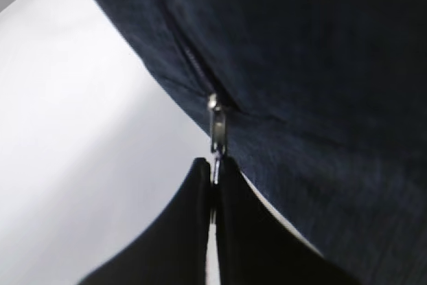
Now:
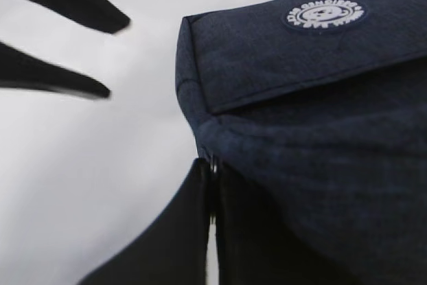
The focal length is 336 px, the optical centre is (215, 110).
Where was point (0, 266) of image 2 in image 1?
[47, 256]
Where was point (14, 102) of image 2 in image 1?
[79, 79]
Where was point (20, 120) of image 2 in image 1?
[83, 95]
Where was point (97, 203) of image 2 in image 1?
[157, 177]
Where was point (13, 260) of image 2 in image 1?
[61, 249]
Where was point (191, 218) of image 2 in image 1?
on the gripper
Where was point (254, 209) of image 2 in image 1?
on the gripper
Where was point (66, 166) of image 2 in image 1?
[125, 137]
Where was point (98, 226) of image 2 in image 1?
[158, 205]
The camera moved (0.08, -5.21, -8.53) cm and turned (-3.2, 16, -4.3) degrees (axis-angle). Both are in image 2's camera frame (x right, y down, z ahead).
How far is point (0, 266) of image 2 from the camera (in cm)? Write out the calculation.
Match in image 1: (47, 256)
Lens distortion: small
Without the rotation = (47, 256) rotated by (3.2, -16, 4.3) degrees = (-100, 244)
Shift in x = -100 - 0 = -100 px
Pixels from centre = -100 - 215 = -315 px
Depth = (focal length · move right - pixels from centre · move ahead) / shift = (336 · 0.08 - (-315) · (-8.53)) / (-100) = (26.88 - 2686.95) / (-100) = -2660.07 / (-100) = 26.6 cm
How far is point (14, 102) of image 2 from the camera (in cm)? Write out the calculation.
Match in image 1: (79, 79)
Lens distortion: small
Without the rotation = (79, 79) rotated by (3.2, -16, 4.3) degrees = (-45, 37)
Shift in y = 37 - 102 = -65 px
Pixels from centre = 37 - 110 = -73 px
Depth = (focal length · move down - pixels from centre · move ahead) / shift = (336 · (-5.21) - (-73) · (-8.53)) / (-65) = (-1750.56 - 622.69) / (-65) = -2373.25 / (-65) = 36.5 cm
